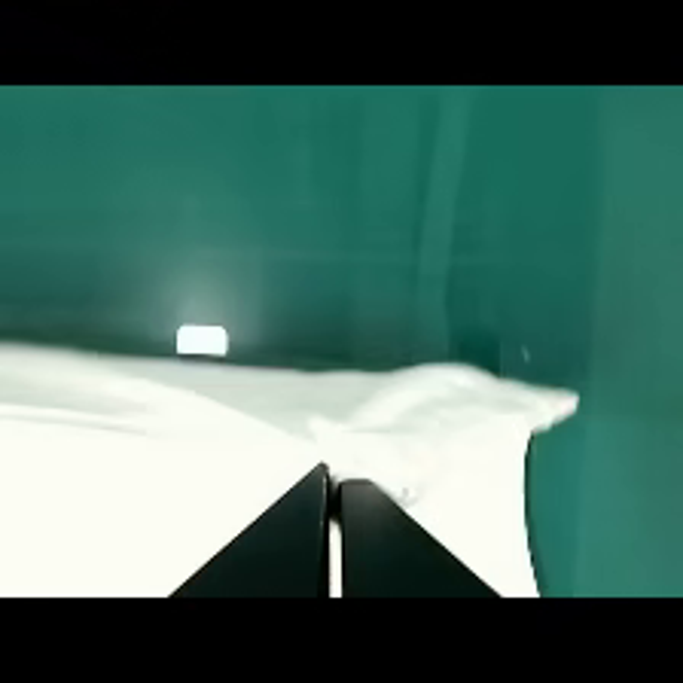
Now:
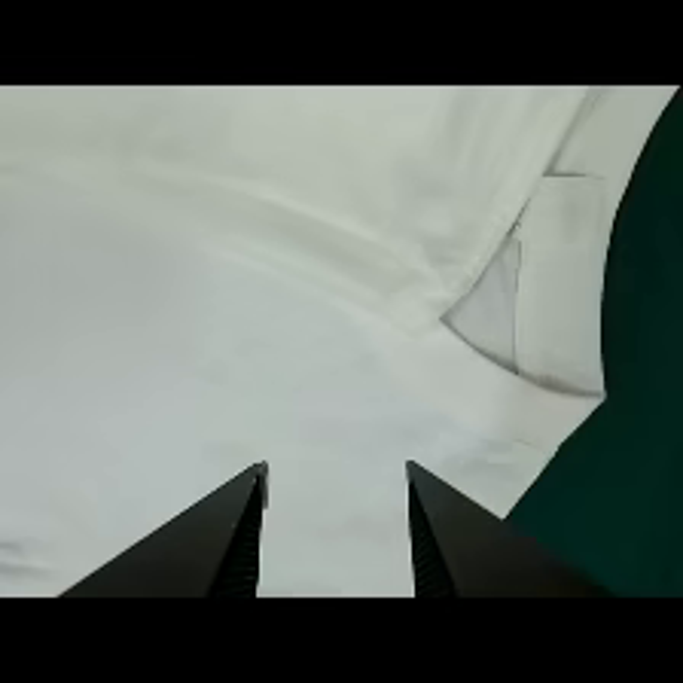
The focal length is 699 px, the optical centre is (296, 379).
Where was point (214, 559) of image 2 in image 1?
on the gripper
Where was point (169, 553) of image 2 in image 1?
on the gripper
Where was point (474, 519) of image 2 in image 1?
on the gripper
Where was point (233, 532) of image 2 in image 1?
on the gripper
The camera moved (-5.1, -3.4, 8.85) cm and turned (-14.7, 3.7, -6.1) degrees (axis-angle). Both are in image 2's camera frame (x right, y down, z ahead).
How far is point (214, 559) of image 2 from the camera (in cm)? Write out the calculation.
In image 1: it moves with the camera, so can't triangulate
Depth by eye ≈ 12.1 cm
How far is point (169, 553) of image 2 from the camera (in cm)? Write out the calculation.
In image 1: it moves with the camera, so can't triangulate
Depth by eye ≈ 11.7 cm
